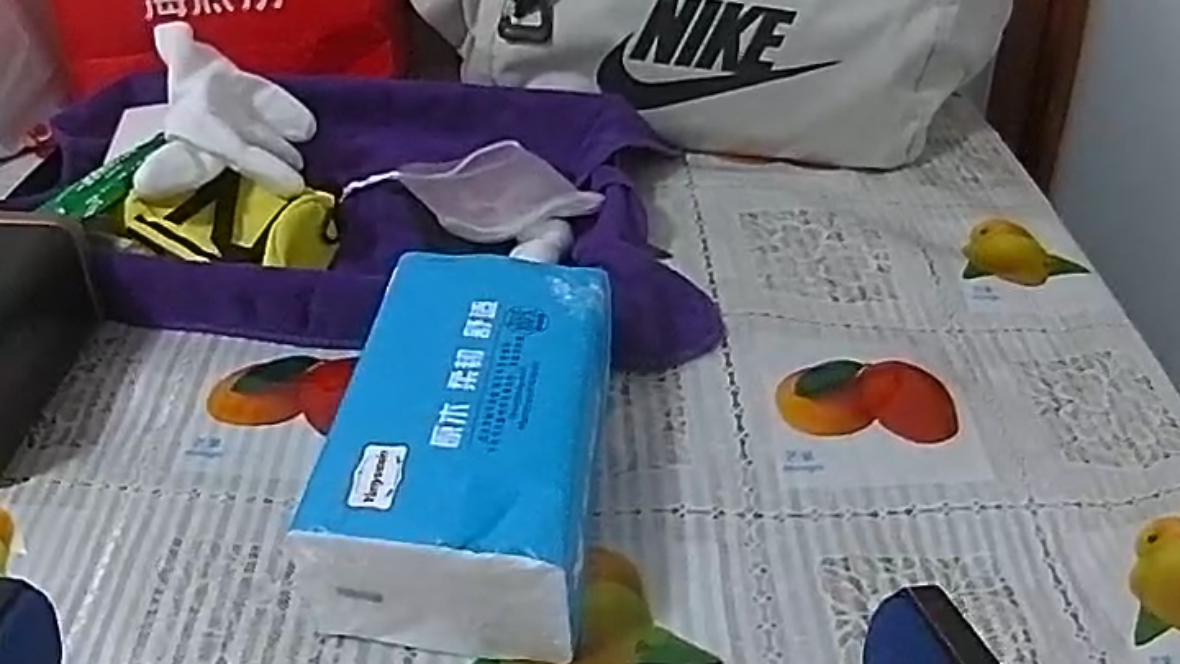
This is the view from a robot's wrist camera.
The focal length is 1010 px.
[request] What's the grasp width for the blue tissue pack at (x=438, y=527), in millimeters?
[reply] 89 mm
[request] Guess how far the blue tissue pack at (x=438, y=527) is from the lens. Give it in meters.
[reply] 0.302 m
